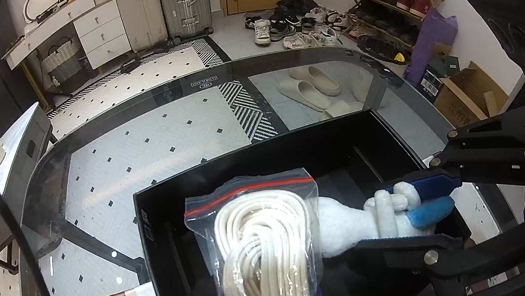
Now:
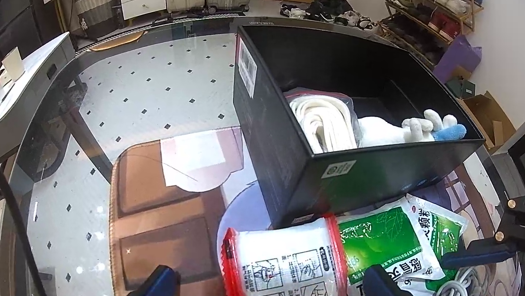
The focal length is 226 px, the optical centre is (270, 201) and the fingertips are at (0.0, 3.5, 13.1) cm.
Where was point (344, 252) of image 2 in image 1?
out of view
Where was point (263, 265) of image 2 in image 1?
out of view
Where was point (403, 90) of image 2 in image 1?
[368, 161]
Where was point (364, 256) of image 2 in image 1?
out of view
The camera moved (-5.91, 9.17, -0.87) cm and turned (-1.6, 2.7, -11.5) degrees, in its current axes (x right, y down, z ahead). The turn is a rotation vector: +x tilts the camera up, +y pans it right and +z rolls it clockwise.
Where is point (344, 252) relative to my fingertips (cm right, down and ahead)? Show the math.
Same point in image 1: out of view, so can't triangulate
Estimated depth ≈ 12.6 cm
Right of the camera ≈ 4.4 cm
Down from the camera ≈ 3.0 cm
Offset = (right, down, depth) - fingertips = (4.4, 3.0, 12.6) - (0.0, 3.5, 13.1) = (4.4, -0.5, -0.5) cm
Would closing now pinch that exact spot? maybe
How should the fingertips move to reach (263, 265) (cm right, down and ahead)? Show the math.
Same point in image 1: out of view, so can't triangulate
Estimated depth ≈ 10.3 cm
Right of the camera = (x - centre x) · depth / focal length = (263 - 270) · 10.3 / 226 = -0.3 cm
Down from the camera = (y - centre y) · depth / focal length = (265 - 201) · 10.3 / 226 = 2.9 cm
Offset = (right, down, depth) - fingertips = (-0.3, 2.9, 10.3) - (0.0, 3.5, 13.1) = (-0.3, -0.6, -2.8) cm
Would closing now pinch that exact spot? maybe
